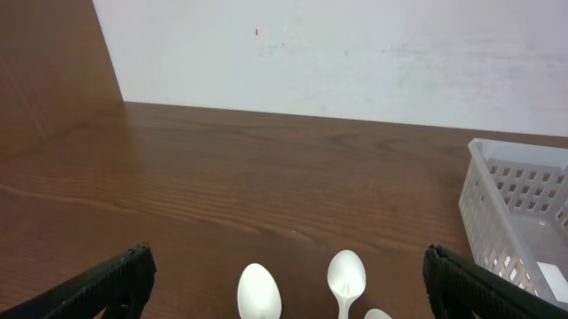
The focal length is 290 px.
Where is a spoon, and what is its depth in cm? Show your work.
Position in the image: (346, 271)
Endpoints: (330, 288), (364, 278)
Span in the image = √((364 − 330)² + (288 − 278)²) = 35 px
Real span ≈ 3.5 cm
Distance = focal length × real span ÷ span in the image = 290 × 3.5 ÷ 35 = 29.0 cm
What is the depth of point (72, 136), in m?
0.547
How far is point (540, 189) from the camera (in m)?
0.336
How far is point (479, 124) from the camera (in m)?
0.554
